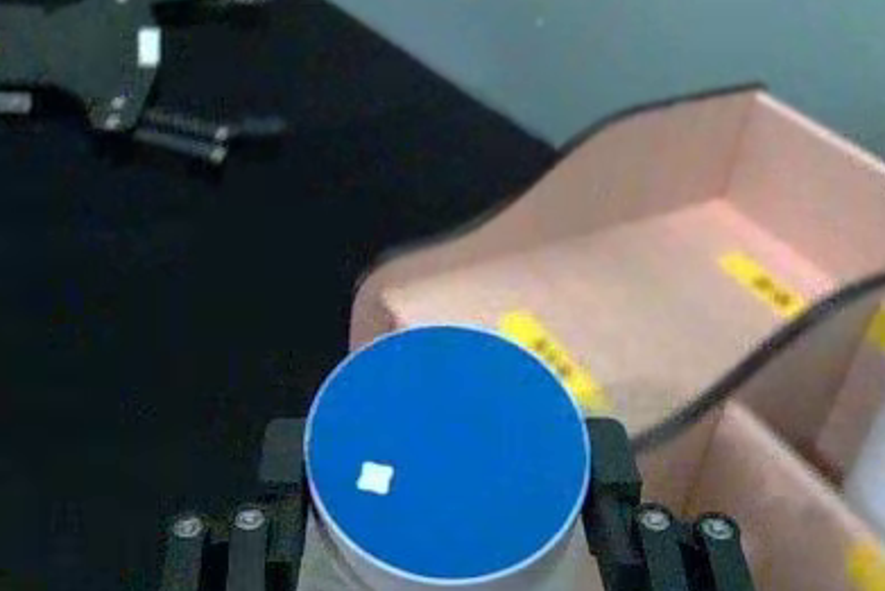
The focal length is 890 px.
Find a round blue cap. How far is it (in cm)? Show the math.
Location: (447, 447)
Endpoints: (306, 455), (587, 455)
Apparent span = 587 - 306 = 281 px
Physical span ≈ 4.6 cm
Distance = focal length * physical span / apparent span = 890 * 4.6 / 281 = 14.6 cm
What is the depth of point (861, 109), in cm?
41.3
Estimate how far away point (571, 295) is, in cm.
33.4
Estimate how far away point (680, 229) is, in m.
0.378
